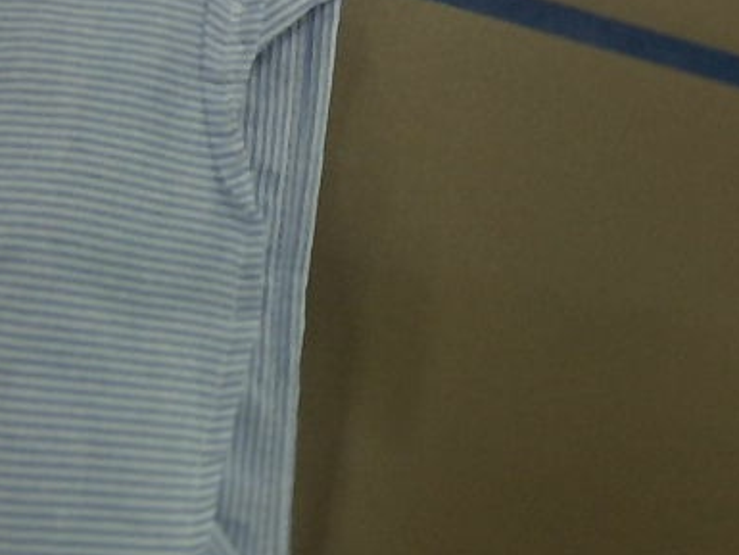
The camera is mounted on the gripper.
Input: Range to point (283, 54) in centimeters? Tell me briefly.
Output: It's about 22.3 centimeters away.
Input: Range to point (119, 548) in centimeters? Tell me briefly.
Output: It's about 20.0 centimeters away.
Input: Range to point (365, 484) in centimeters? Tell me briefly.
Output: It's about 23.7 centimeters away.
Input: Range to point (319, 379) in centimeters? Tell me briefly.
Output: It's about 23.5 centimeters away.
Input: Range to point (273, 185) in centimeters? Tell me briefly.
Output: It's about 22.0 centimeters away.
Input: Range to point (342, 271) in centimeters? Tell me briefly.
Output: It's about 23.7 centimeters away.
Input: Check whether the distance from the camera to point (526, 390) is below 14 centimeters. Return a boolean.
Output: False
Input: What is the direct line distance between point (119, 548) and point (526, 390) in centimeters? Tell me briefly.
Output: About 11.5 centimeters.
